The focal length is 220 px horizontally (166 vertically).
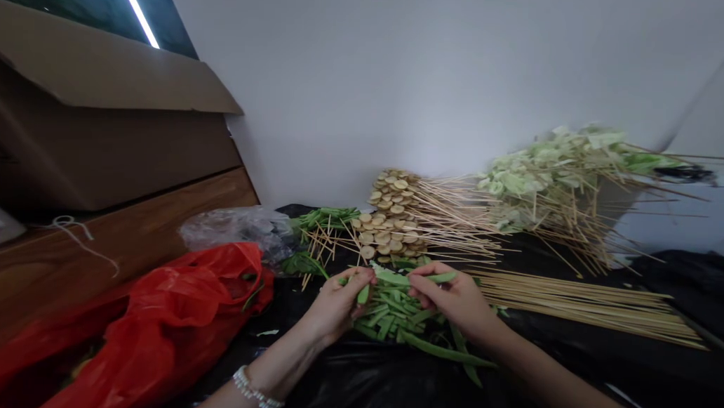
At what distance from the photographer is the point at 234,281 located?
36.3 centimetres

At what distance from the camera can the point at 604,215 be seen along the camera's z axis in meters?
0.418

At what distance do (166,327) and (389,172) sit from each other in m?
0.513

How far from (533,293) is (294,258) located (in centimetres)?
45.7

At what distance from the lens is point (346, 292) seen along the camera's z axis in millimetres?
269

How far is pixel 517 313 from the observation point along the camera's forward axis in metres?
0.319

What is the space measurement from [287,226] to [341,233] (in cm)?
13.3

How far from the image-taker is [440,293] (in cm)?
24.3

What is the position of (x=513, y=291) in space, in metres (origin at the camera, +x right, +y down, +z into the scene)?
(0.266, 0.203, 0.359)

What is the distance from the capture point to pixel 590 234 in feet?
1.285

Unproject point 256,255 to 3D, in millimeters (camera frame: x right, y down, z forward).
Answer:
(-184, 121, 397)

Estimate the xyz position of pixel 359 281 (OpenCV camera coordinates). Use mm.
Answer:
(-2, 132, 280)

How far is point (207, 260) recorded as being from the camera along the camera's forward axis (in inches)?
14.67

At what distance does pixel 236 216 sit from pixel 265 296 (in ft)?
0.724

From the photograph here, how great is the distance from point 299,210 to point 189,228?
303mm

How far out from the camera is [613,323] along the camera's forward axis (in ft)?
0.923

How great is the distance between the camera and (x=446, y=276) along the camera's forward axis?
0.264 meters

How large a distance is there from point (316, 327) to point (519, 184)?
1.835 feet

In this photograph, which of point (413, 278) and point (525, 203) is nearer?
point (413, 278)
